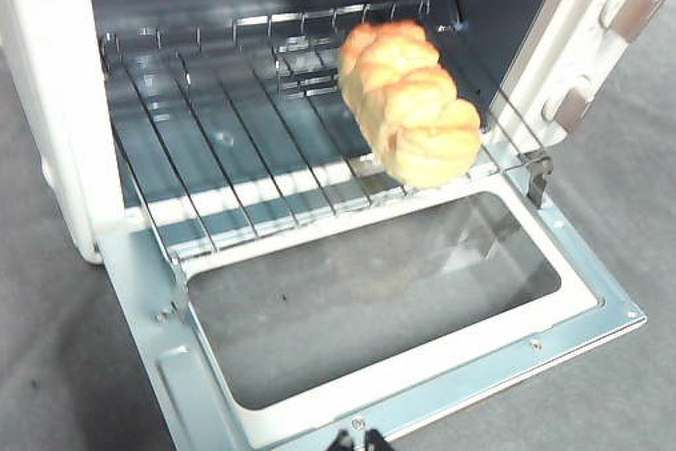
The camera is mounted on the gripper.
Is the rack at column 224, row 115 leftwards compared to the claw?
Yes.
Is the oven leftwards compared to the claw?
Yes.
Is the bread at column 418, row 126 leftwards compared to the claw?
No.
How much more forward travel do the fingers need to be level with the oven?
About 247 millimetres.
In the wrist cam view, is the bread at column 418, row 126 up or down from where the gripper points, and by how much?
Up by 46 millimetres.
Does pointing the jaws straight at the rack at column 224, row 115 require an upward or a downward shift in the gripper camera image?
Up.
how far in front of the tool tip is the rack at column 224, row 115, along the approach
About 332 millimetres.
